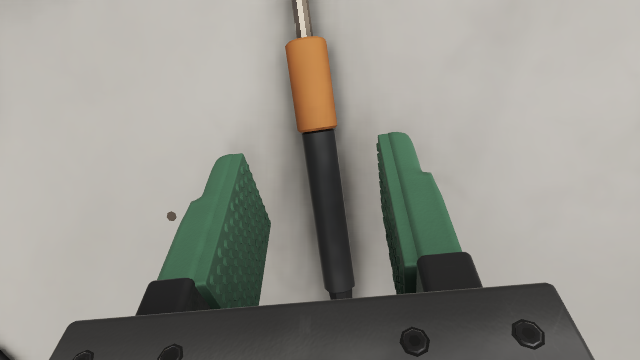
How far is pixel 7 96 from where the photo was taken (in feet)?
0.58

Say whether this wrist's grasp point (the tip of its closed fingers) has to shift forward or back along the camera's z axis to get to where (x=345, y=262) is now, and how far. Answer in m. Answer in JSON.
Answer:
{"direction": "forward", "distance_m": 0.028}

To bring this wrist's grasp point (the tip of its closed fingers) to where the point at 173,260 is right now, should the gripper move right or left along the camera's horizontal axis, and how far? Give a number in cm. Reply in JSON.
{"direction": "left", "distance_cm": 3.6}

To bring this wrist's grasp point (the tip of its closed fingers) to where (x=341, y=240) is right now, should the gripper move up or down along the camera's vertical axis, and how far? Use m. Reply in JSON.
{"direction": "down", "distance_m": 0.026}

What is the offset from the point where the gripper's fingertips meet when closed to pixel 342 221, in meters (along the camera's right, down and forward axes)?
(0.011, 0.017, 0.026)

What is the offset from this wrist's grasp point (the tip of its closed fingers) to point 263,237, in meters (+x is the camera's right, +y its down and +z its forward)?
(-0.021, 0.020, 0.002)

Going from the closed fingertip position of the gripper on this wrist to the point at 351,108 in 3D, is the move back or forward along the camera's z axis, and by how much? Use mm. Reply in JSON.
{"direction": "forward", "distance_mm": 31}

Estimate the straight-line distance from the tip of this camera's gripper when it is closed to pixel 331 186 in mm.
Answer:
23

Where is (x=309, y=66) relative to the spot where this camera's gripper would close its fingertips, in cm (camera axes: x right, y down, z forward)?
(-0.4, -4.8, 1.3)

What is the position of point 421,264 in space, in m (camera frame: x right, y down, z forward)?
(0.022, 0.018, 0.075)

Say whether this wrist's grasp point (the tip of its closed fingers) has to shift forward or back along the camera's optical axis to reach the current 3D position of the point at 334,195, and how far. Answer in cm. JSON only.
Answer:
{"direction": "forward", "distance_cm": 2.3}

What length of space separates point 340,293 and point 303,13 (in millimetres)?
124

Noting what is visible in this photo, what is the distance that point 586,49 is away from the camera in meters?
0.15

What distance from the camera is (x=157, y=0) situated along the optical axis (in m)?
0.16

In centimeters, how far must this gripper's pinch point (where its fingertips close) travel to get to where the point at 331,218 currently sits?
2.9

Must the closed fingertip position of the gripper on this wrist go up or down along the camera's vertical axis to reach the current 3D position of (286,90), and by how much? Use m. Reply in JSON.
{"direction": "up", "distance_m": 0.043}

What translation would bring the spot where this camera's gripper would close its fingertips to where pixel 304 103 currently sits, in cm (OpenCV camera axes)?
(-0.6, -3.3, 1.6)

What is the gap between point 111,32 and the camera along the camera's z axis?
6.57 inches
